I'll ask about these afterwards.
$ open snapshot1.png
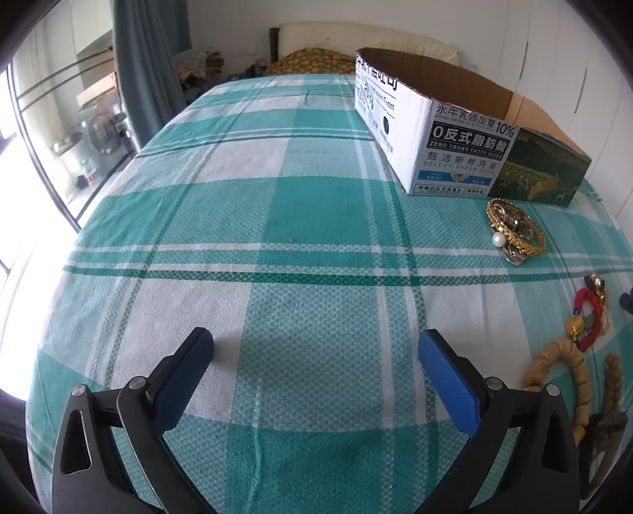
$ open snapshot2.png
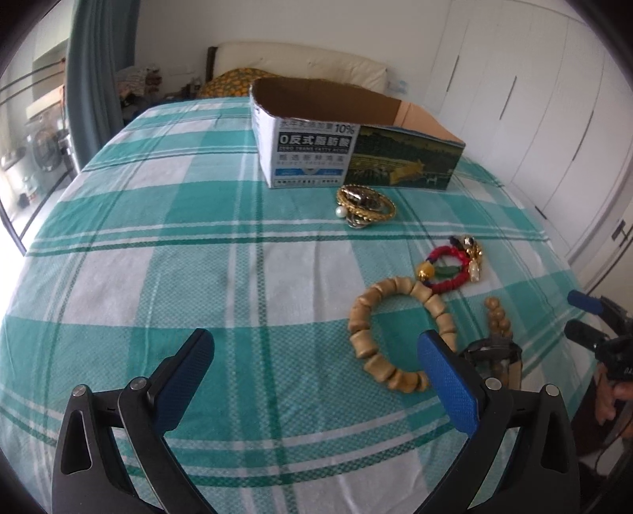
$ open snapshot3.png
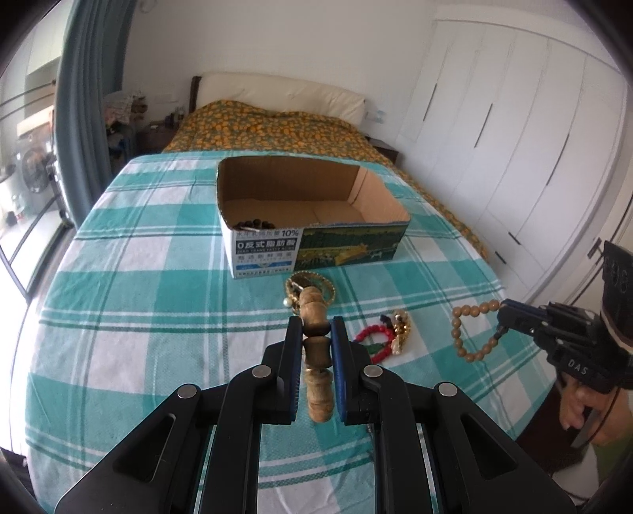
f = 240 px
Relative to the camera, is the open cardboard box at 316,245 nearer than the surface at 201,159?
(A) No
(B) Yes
B
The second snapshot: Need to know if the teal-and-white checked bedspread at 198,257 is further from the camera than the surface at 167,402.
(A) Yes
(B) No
A
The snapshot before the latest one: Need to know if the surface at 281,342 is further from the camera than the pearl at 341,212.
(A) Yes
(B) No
B
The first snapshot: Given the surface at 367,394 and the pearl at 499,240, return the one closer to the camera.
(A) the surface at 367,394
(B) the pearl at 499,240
A
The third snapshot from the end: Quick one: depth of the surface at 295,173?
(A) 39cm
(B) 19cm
B
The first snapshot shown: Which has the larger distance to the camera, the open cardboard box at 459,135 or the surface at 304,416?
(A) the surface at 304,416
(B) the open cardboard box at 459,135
B
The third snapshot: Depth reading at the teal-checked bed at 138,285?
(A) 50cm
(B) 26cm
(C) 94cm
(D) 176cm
B
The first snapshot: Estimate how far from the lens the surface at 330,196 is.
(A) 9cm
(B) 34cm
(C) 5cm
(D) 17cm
D
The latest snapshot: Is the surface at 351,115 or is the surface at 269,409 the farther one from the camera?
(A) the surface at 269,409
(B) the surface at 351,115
B
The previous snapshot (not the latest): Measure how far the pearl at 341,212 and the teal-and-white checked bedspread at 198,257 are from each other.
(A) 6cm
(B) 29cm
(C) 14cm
C
